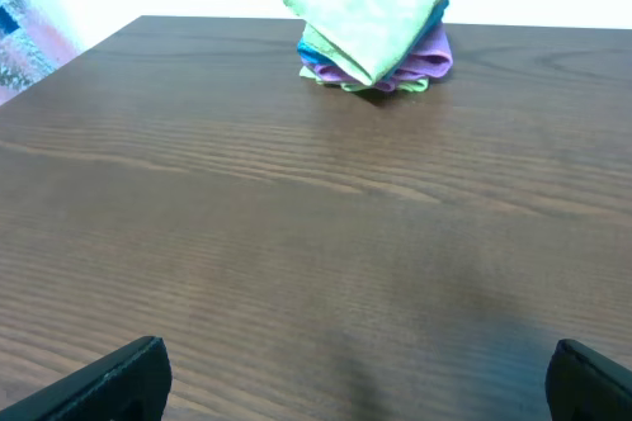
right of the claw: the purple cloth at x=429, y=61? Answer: Yep.
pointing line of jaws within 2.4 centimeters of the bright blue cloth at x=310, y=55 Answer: Nope.
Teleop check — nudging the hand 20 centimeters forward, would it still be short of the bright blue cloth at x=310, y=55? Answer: Yep.
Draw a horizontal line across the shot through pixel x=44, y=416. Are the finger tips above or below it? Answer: In the shot, the finger tips are above pixel x=44, y=416.
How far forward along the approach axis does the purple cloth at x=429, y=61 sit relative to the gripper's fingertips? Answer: Something like 38.2 centimeters.
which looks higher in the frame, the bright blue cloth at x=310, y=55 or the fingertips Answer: In the frame, the bright blue cloth at x=310, y=55 appears higher than the fingertips.
